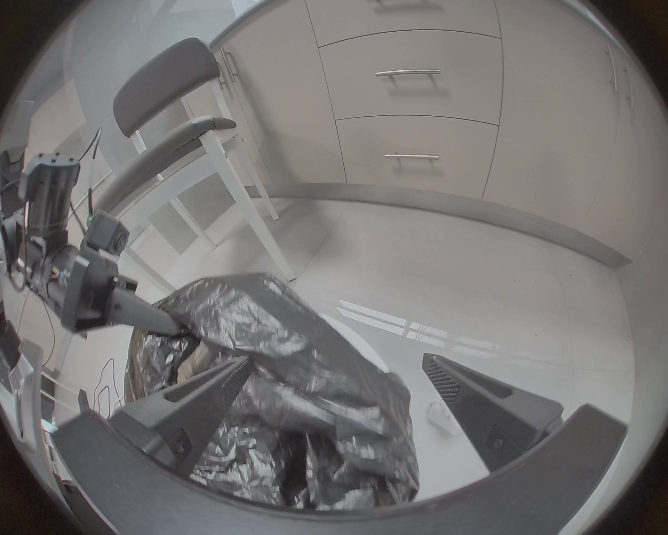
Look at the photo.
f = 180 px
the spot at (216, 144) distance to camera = 23.6 cm
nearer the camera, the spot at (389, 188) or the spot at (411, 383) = the spot at (411, 383)
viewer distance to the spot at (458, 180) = 42.4 cm
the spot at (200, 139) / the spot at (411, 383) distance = 58.2 cm
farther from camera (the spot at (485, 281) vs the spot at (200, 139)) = the spot at (485, 281)
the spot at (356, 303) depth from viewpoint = 44.0 cm
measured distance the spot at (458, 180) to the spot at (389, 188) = 25.0 cm
